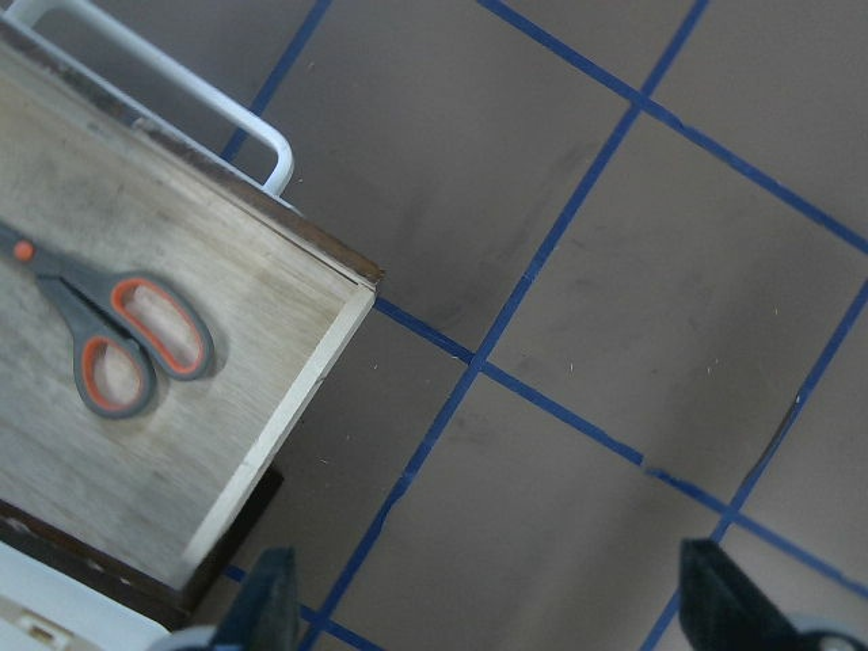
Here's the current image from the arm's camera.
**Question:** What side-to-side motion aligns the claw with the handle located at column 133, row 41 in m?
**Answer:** 0.173 meters left.

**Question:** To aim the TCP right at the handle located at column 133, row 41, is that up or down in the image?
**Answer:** Up.

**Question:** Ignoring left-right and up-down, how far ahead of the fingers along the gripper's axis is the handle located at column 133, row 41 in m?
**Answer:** 0.188 meters.

